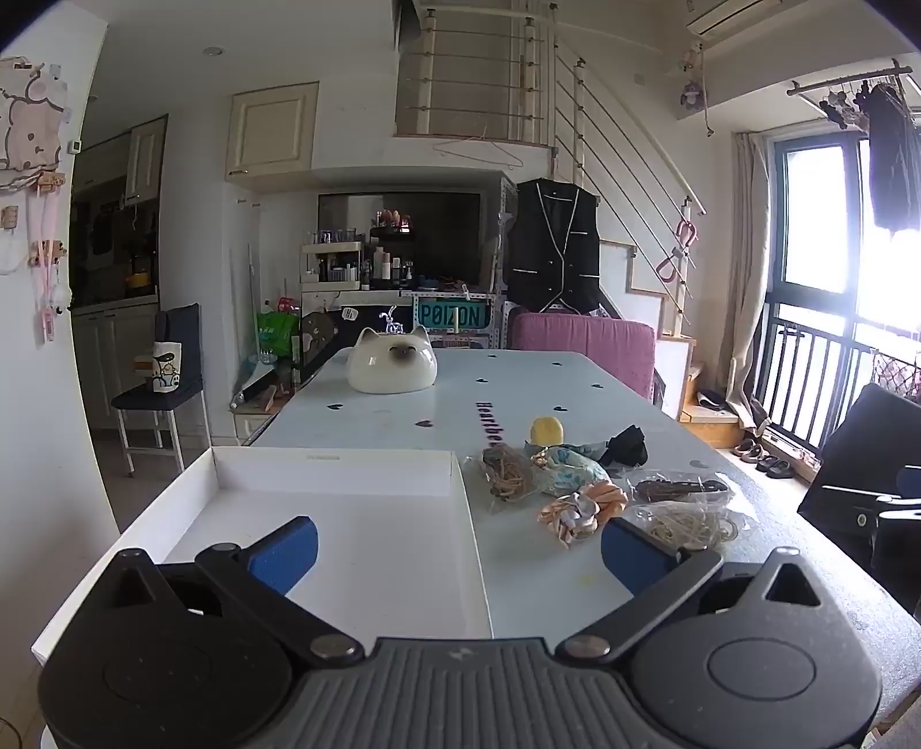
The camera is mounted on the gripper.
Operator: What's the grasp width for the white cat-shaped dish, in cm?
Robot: 11.1
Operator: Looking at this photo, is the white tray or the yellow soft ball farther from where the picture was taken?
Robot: yellow soft ball
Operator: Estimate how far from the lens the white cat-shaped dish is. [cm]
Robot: 78.2
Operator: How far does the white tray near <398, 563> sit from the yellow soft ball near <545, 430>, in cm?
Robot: 28.6
